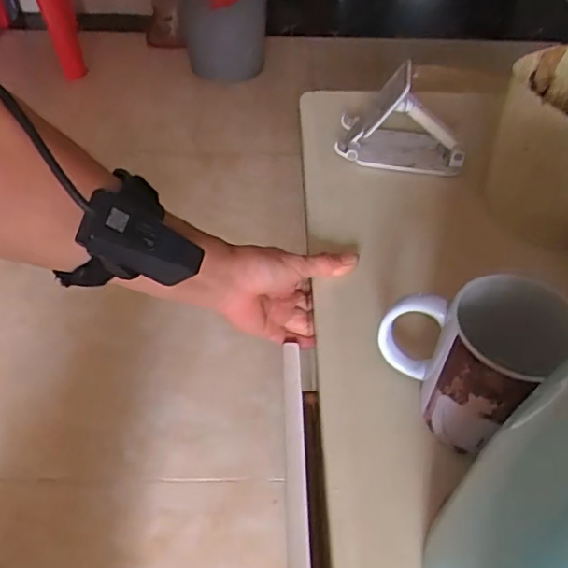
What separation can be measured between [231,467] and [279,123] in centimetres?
88.4

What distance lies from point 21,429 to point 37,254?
2.026 ft

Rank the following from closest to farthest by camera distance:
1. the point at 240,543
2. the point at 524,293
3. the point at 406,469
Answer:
the point at 524,293 < the point at 406,469 < the point at 240,543

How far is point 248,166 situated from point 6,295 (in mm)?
584

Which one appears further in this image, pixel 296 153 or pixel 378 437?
pixel 296 153

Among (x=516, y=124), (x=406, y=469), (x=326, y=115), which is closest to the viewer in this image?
(x=406, y=469)

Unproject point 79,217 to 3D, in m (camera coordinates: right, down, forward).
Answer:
(-0.110, -0.036, 0.302)

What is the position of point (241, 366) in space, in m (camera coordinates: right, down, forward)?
(-0.069, 0.134, 0.909)

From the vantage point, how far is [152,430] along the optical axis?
842 millimetres

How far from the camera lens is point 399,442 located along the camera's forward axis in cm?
39.0

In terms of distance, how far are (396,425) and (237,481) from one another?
454 millimetres

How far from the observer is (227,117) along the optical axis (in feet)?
4.520

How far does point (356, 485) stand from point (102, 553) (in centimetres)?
48.9

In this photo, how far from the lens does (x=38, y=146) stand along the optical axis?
29.5 centimetres

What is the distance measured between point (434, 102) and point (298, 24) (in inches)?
59.30

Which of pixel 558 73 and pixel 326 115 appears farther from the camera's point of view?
pixel 326 115

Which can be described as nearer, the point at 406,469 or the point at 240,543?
the point at 406,469

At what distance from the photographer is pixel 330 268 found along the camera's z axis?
1.545ft

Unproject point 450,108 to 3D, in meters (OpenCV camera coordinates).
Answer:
(0.209, -0.219, 0.704)

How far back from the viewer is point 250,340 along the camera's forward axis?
919 mm

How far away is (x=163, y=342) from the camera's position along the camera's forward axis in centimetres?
94.5

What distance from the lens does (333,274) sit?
47.2cm

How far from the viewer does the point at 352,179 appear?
58.6cm
